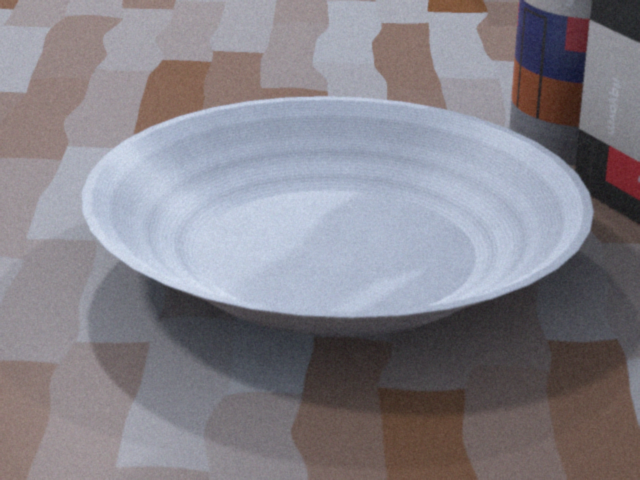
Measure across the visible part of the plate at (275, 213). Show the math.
Actual size: about 15.3 cm
Endpoints: (82, 206), (590, 226)
Size in the image = sqrt((590 - 82)^2 + (226 - 206)^2) = 508 px
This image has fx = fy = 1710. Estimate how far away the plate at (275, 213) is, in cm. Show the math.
Depth = focal length * actual size / size in the image = 1710 * 15.3 / 508 = 51.5 cm
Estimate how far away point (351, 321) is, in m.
0.469
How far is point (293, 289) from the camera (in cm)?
51.5
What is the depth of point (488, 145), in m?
0.574
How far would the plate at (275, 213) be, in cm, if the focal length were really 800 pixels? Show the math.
Depth = focal length * actual size / size in the image = 800 * 15.3 / 508 = 24.1 cm
